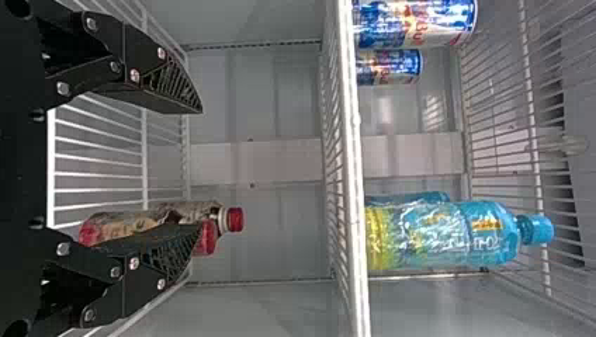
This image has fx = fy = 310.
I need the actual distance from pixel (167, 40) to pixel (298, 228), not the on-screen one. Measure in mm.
Roughly 430 millimetres in a straight line.
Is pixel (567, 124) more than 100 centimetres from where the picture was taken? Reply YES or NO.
NO
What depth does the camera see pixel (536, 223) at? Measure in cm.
Roughly 30.7 centimetres from the viewpoint.
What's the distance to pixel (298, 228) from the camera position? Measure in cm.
That's 61.2 centimetres.
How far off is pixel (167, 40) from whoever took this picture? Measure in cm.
55.1 centimetres.
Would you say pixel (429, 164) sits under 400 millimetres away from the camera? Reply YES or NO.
NO
